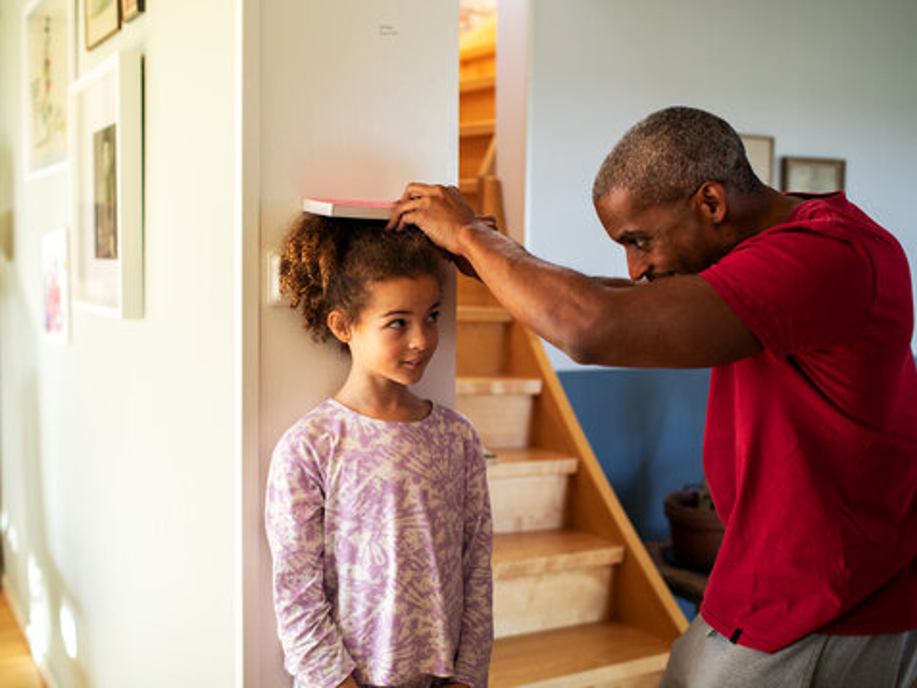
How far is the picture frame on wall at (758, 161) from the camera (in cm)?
407.0
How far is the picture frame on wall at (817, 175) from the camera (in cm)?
423.4
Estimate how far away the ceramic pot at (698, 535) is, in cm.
341.8
